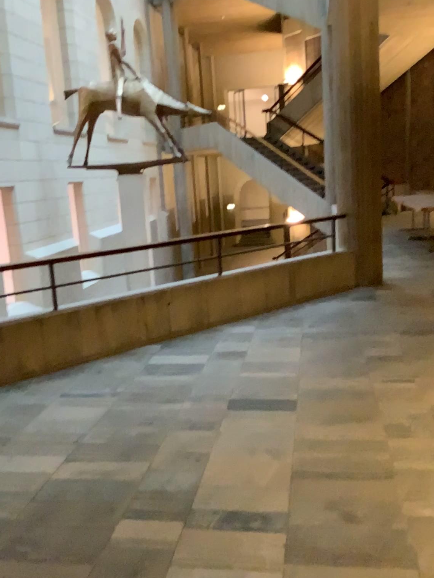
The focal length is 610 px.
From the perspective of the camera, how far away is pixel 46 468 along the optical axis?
3295 millimetres

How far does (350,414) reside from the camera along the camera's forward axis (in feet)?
12.4

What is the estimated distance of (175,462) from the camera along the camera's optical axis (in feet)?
10.8

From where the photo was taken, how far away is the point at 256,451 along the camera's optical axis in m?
3.36

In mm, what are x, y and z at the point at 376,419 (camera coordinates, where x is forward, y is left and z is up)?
(3671, -958, -788)

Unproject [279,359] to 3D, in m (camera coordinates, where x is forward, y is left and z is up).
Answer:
(4.88, -0.50, -0.57)

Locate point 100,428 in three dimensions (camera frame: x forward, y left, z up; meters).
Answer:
(3.77, 0.72, -0.87)

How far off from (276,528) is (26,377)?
2.89 meters

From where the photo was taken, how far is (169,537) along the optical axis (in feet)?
8.54

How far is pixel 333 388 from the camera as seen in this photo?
4.21 metres

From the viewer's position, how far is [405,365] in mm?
4552

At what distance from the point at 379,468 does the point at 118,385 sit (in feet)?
7.00

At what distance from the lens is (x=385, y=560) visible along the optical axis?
239cm

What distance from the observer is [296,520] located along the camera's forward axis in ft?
8.81
